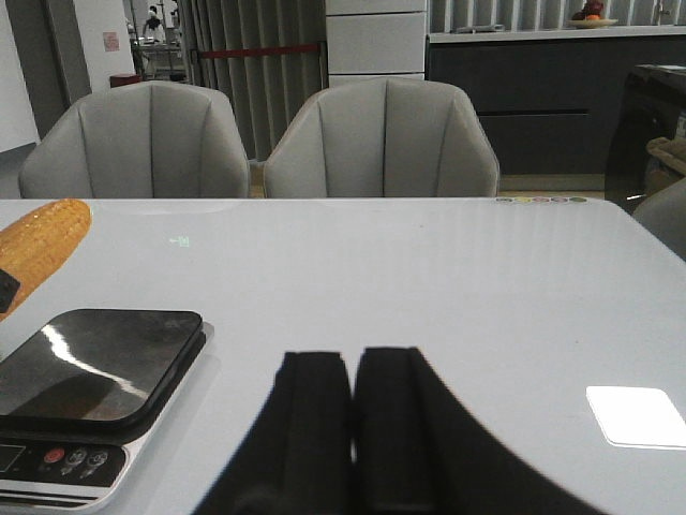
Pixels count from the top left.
**Question:** What's the straight distance from the surface at (162, 193) over to the surface at (360, 121) in centimeters? No need to be exact.
**Answer:** 50

**Question:** What's the straight distance from the surface at (371, 202) over to the surface at (154, 446) in centimeters? No need to be exact.
**Answer:** 58

**Question:** What's the straight distance from the surface at (105, 437) over to the surface at (274, 336) in centimeters? No need to be exact.
**Answer:** 18

**Question:** For this image, is the camera closer to the surface at (274, 336) or not, when compared with the surface at (371, 202)? True or false?
**Answer:** True

**Question:** Tell me the distance between the camera and the surface at (105, 437). Measure in centimeters. No need to be exact.
**Answer:** 35

**Question:** What is the depth value of the surface at (154, 446) in centimeters? No need to be exact.
**Answer:** 37

